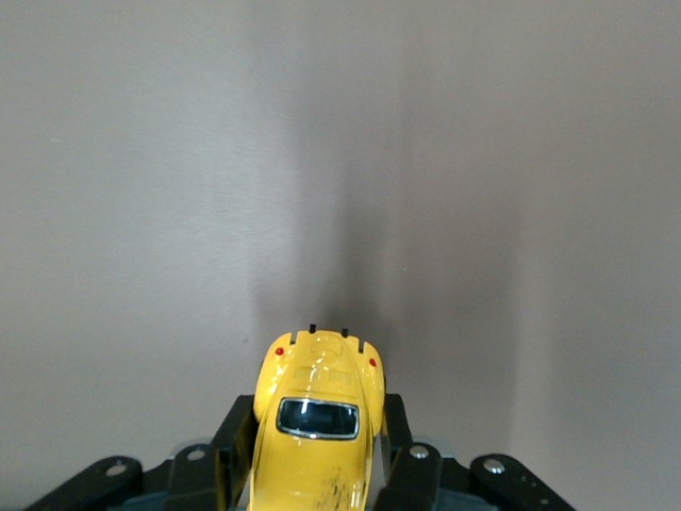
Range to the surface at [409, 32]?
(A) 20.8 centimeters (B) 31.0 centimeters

A

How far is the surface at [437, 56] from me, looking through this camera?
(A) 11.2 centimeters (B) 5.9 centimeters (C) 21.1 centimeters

C

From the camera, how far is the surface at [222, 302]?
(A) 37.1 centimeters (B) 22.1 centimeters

B

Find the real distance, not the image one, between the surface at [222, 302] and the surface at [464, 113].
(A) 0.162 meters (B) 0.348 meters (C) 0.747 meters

A

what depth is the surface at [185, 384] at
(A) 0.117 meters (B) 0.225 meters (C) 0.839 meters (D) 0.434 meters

B

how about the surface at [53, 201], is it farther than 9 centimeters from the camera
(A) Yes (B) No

A

